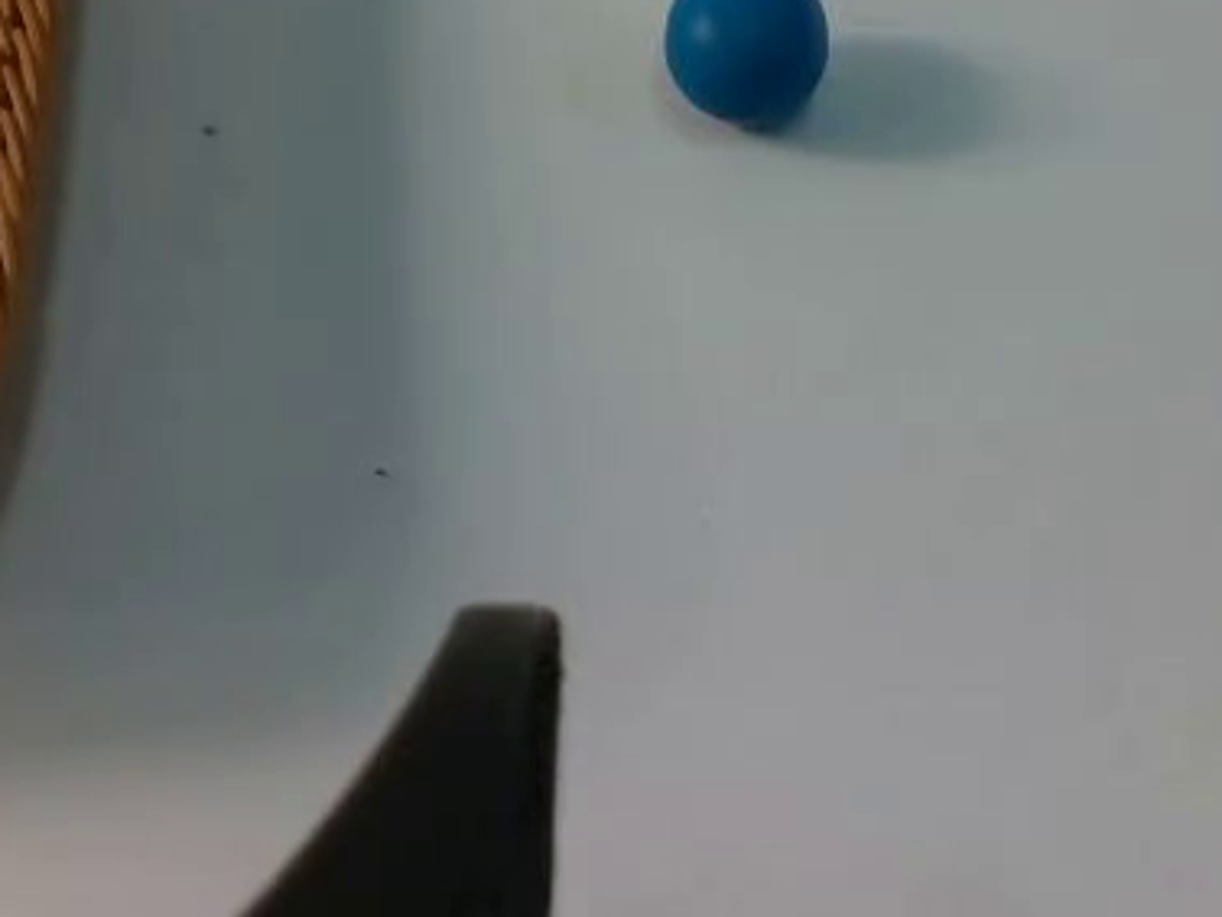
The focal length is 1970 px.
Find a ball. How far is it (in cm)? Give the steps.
Position in the image: (745, 34)
Edge pixels: (667, 10), (822, 68)
Apparent span = √((822 − 667)² + (68 − 10)²) = 165 px
Physical span ≈ 4.2 cm
Distance from the camera = focal length × physical span / apparent span = 1970 × 4.2 / 165 = 50.1 cm
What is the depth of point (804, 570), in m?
0.43
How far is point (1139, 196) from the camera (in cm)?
50.1
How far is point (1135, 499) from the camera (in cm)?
44.4
